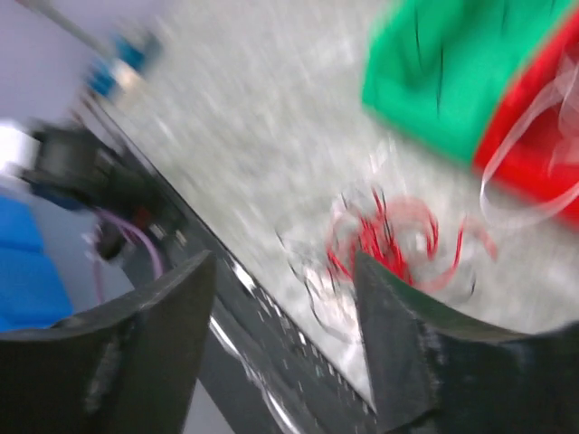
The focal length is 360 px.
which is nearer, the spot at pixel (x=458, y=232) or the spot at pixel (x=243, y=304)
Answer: The spot at pixel (x=458, y=232)
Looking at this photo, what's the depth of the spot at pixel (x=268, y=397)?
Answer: About 34cm
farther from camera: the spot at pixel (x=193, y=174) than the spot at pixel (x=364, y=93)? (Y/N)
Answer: Y
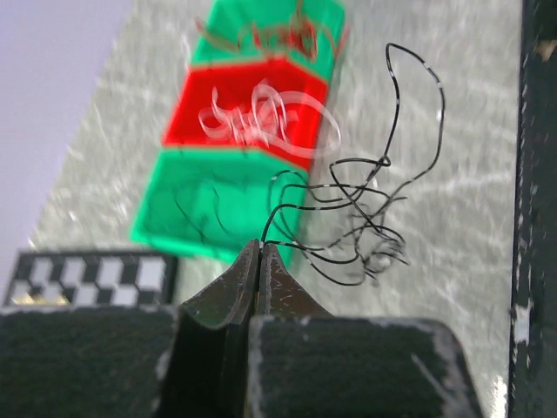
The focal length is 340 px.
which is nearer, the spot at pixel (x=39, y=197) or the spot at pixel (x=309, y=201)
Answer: The spot at pixel (x=309, y=201)
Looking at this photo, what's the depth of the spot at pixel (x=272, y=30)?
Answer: About 50cm
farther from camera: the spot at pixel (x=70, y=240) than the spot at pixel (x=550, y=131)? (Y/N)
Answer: Y
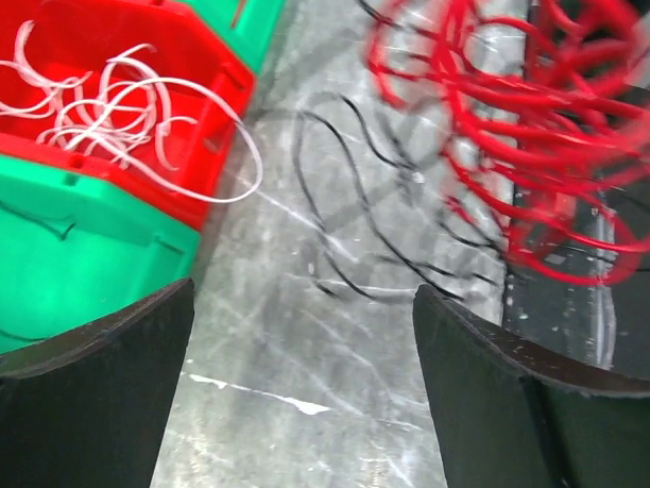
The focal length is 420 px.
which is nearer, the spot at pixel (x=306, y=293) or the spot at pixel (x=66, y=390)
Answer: The spot at pixel (x=66, y=390)
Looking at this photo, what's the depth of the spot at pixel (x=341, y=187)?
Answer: About 30cm
